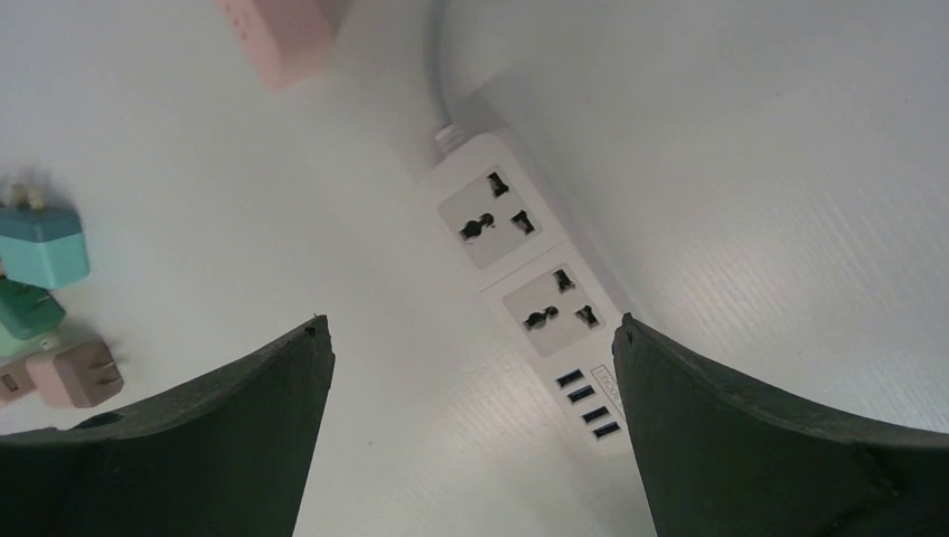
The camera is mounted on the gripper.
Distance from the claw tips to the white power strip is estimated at 6.8 centimeters.
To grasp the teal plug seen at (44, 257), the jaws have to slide left.
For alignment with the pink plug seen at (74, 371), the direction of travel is left.
